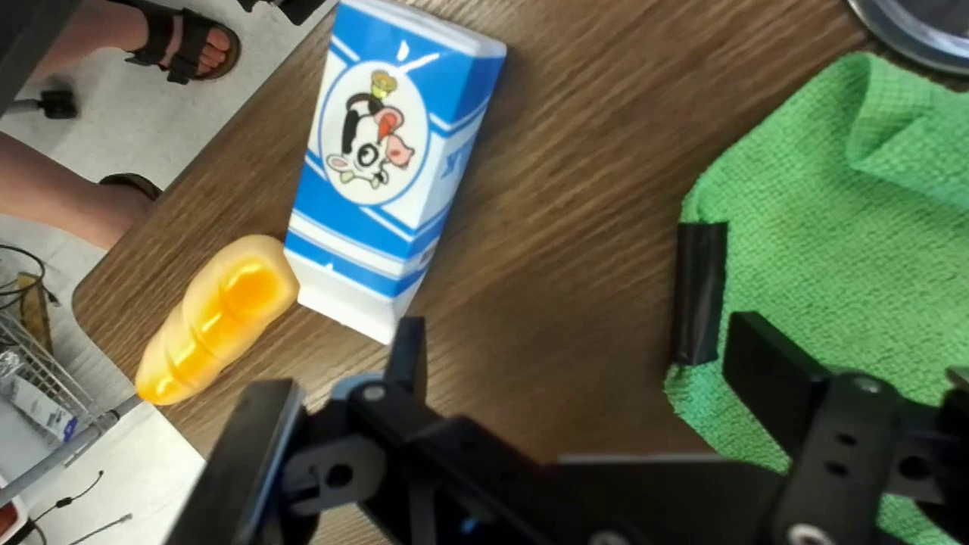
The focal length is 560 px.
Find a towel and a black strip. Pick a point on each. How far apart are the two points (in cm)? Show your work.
Towel: at (836, 190), depth ≈ 17.2 cm
Black strip: at (701, 237), depth ≈ 17.6 cm
Offset across the image ≈ 4.3 cm
Depth offset = 17.6 − 17.2 = 0.4 cm
Straight-line distance = √(offset across the image² + depth offset²) = √(4.3² + 0.4²) = 4.3 cm
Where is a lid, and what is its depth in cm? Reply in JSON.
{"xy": [920, 27], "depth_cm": 15.3}
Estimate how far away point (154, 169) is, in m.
1.056
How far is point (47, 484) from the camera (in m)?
1.411
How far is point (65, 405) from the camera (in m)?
1.242
